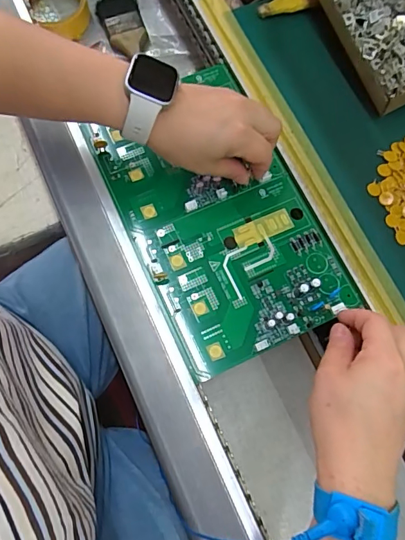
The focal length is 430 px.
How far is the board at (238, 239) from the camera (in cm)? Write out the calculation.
Edge pixels: (81, 124), (203, 381)
Real size ≈ 26.3 cm
Size in pixels = √((203 - 81)² + (381 - 124)²) = 284 px
Depth = focal length × real size / size in pixels = 430 × 26.3 / 284 = 39.8 cm
